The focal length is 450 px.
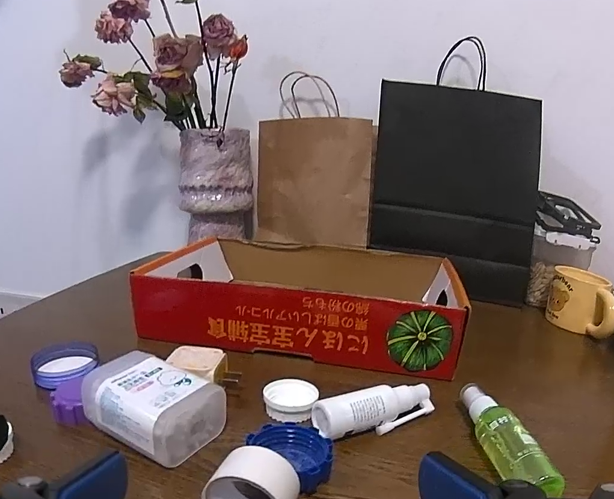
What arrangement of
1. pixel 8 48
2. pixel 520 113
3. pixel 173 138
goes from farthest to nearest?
pixel 8 48 > pixel 173 138 > pixel 520 113

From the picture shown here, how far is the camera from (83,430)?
271mm

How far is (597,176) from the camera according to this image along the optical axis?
677mm

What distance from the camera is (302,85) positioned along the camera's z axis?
79.0cm

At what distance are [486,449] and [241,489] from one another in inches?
6.76

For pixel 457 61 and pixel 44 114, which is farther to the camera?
pixel 44 114

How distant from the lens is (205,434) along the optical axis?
26.5cm

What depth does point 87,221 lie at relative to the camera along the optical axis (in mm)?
969

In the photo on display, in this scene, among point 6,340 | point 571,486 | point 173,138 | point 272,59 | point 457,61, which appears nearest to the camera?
point 571,486

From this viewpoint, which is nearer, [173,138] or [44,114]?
[173,138]

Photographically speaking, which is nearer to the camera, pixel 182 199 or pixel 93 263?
pixel 182 199

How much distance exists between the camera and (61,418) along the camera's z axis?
0.28 metres

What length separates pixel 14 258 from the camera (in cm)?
106.1

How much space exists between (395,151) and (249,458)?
0.56 metres

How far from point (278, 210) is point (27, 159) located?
0.72 m

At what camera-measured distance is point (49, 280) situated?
40.80 inches

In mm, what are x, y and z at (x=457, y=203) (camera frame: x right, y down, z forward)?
(226, -77, 649)

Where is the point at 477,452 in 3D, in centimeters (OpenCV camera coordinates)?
(12.4, 13.7, 27.7)

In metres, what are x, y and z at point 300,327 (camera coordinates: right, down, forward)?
(-0.005, 0.070, 0.399)

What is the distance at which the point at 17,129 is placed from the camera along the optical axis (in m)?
0.98

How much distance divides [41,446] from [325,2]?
81.5cm

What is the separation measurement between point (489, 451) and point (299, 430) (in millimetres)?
131

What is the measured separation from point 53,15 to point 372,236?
965 millimetres
